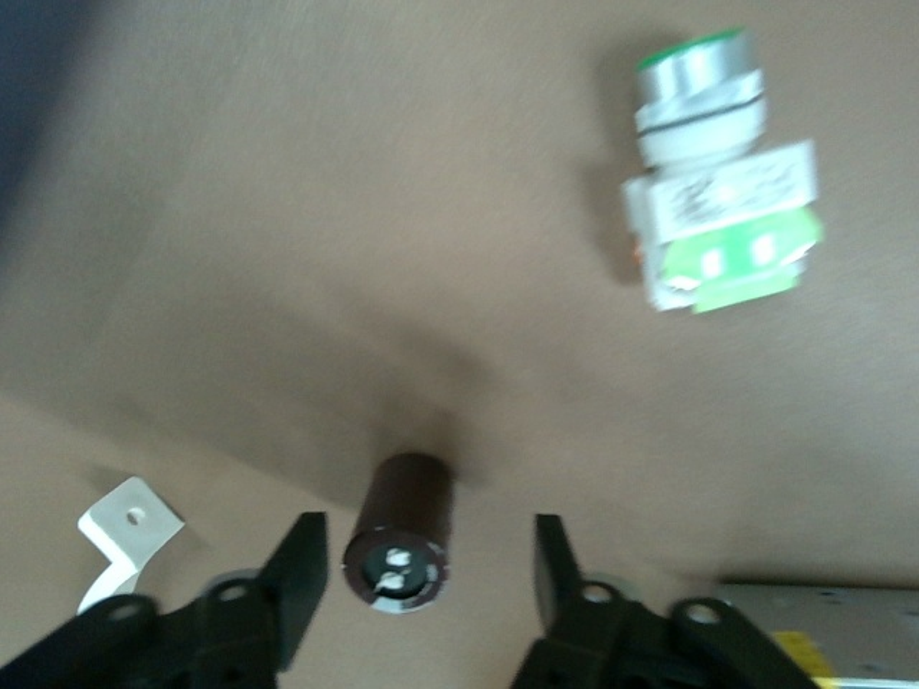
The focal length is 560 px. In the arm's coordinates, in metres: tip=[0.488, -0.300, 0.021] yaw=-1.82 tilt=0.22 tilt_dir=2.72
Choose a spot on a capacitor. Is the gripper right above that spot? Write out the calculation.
Capacitor: at (402, 534)
Going straight down, the gripper lands at: (429, 561)
Offset right in the image ≈ -0.006 m
Offset up in the image ≈ 0.015 m
Image right, in the arm's axes = (cos(yaw), sin(yaw)) = (cos(-1.82), sin(-1.82)) = (-0.247, -0.969)
Image up, in the arm's axes = (-sin(yaw), cos(yaw)) = (0.969, -0.247)
Move = offset right × image right + offset up × image up = -0.006 × (-0.247, -0.969) + 0.015 × (0.969, -0.247) = (0.016, 0.002) m
New position = tip + move = (0.488, -0.300) + (0.016, 0.002) = (0.504, -0.298) m
Distance to move = √(0.016² + 0.002²) = 0.016 m
Lined up (within 0.02 m)? 0.016 < 0.02, so yes
